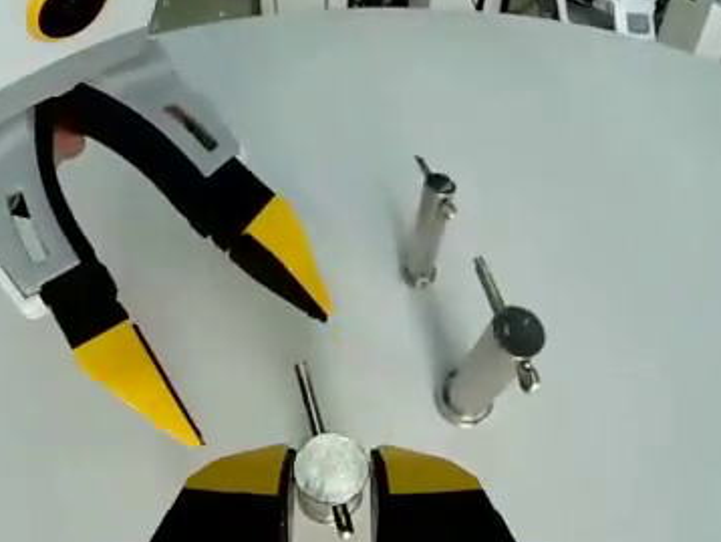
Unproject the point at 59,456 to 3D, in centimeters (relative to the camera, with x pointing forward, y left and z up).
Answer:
(14.4, 13.2, -8.6)

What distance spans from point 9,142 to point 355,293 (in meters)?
0.165

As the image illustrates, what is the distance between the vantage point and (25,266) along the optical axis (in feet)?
0.319

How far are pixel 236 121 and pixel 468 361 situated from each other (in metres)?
0.238

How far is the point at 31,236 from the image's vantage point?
10.0 centimetres

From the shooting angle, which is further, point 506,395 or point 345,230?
point 345,230

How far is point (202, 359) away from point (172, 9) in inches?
124.22

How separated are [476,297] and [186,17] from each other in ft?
9.530

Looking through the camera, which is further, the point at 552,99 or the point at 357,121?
the point at 552,99

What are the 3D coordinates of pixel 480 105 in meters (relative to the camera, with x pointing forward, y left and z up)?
(0.325, -0.101, 0.134)

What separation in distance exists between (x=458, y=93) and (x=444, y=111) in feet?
0.121

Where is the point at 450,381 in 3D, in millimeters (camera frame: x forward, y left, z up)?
(173, -38, -46)

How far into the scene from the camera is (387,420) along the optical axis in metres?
0.173

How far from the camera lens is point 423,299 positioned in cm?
21.1

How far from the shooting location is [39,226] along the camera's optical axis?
0.102m

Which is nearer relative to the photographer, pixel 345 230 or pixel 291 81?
pixel 345 230

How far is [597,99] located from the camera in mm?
362

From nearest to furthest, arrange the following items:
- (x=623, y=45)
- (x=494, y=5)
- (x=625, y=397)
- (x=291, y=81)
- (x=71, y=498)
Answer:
(x=71, y=498), (x=625, y=397), (x=291, y=81), (x=623, y=45), (x=494, y=5)

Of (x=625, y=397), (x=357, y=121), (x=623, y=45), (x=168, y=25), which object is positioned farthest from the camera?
(x=168, y=25)

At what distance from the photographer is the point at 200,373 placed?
0.178 meters

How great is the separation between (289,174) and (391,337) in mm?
125

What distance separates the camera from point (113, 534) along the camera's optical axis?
0.129 metres

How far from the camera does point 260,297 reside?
0.205 metres
